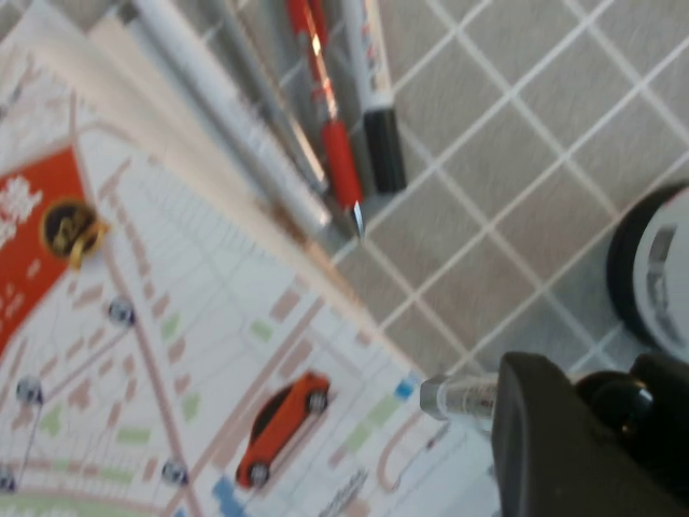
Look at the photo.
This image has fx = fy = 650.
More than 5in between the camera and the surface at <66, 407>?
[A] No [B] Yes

[B]

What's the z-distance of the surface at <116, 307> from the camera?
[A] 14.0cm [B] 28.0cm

[B]

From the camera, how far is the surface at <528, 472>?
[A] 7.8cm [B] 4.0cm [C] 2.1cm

[A]

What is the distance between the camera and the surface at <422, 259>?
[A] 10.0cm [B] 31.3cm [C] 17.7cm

[B]

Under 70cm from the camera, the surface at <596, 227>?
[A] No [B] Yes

[B]

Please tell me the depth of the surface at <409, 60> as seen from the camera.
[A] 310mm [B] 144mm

[A]

